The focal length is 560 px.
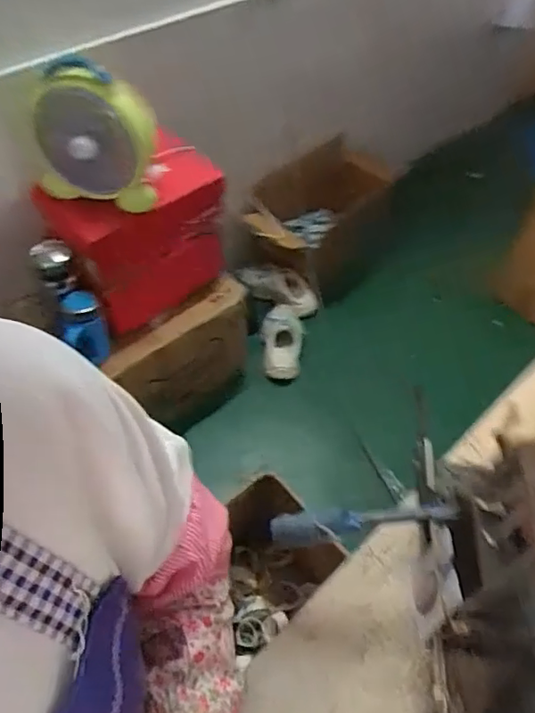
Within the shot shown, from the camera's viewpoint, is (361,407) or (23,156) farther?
(361,407)

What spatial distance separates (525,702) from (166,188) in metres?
1.057

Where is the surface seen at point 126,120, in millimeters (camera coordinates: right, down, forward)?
(-262, -437, 1029)

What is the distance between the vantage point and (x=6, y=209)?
1088mm

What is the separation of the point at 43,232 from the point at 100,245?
11.9cm

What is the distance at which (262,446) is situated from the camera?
155.3 centimetres

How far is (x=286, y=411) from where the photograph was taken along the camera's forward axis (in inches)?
61.56

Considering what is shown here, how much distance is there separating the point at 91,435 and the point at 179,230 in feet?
2.982

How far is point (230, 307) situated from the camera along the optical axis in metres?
1.291

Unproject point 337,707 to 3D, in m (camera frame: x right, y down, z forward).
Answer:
(0.058, 0.290, 0.459)

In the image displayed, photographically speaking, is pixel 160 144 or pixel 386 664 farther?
pixel 160 144

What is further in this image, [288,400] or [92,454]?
[288,400]

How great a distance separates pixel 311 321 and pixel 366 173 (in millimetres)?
582

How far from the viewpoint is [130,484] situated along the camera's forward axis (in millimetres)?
279

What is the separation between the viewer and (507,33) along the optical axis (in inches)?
75.12

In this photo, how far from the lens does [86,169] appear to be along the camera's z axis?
1043 mm

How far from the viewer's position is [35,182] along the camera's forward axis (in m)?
1.062

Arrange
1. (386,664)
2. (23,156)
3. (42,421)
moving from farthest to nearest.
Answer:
(23,156) → (386,664) → (42,421)

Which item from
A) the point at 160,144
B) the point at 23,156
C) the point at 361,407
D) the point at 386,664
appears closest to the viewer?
the point at 386,664

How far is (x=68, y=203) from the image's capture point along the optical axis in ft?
3.576

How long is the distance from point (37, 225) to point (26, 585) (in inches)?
39.73

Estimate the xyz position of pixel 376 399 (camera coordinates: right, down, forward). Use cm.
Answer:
(30.3, 12.0, 153.8)

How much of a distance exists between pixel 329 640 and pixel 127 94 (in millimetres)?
924
